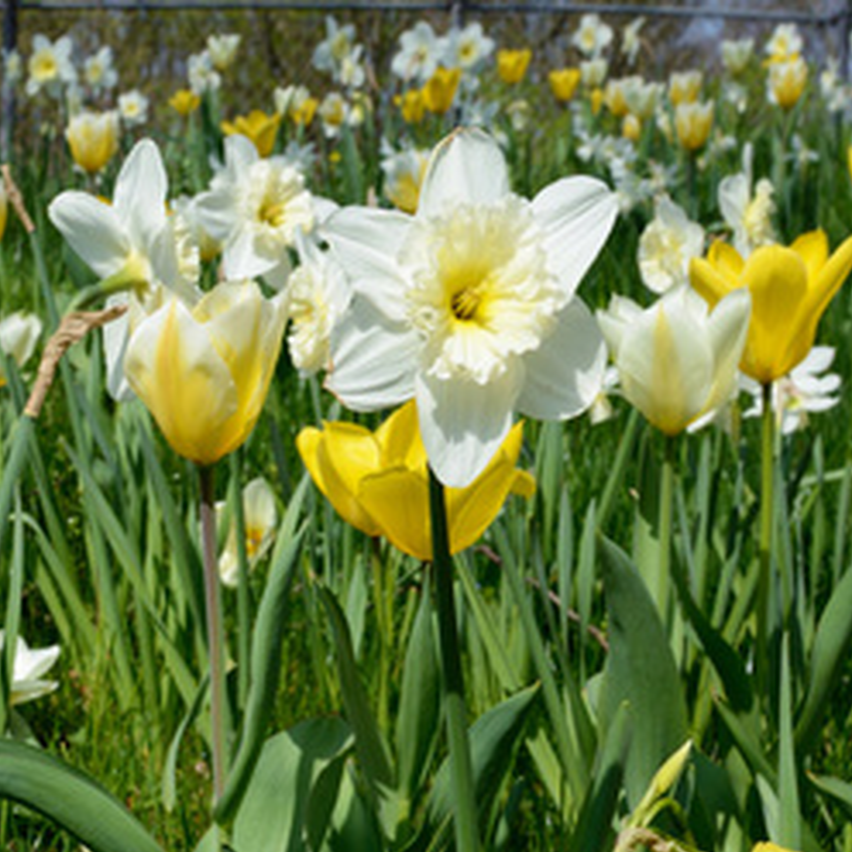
1. In the real world, how wide is the white daffodil at (472,304)? Say it as you would aloud.
nine centimetres
2. Set the gripper width for the white petal at (465,420): how wide is it? Say it as you would aloud.
three centimetres
3. If I'm looking through this camera, how far away is the white petal at (465,420)? Say it as you would aloud.
seventy-four centimetres
4. camera to the flower stem at (458,754) distance pls
Say it as you would aloud.
seventy-six centimetres
